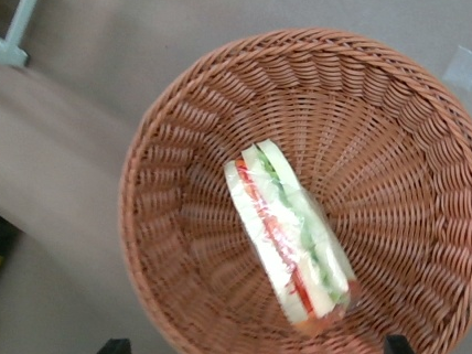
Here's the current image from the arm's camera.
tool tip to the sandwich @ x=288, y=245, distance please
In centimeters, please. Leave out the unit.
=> 12.3
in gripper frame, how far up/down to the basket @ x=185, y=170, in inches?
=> up 1.2
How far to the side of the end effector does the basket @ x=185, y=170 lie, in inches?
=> left 3.0
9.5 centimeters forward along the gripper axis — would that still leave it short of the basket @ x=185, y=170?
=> yes
